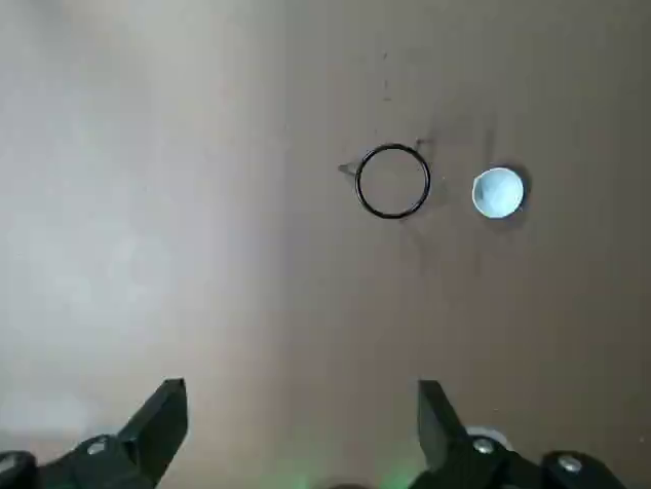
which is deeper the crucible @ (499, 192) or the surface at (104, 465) The crucible @ (499, 192).
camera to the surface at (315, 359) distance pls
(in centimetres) About 62.0cm.
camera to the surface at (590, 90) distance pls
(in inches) About 20.4in.
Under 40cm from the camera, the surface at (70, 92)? No.
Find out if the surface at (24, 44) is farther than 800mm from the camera No.
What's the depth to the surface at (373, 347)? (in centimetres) About 60.9cm.
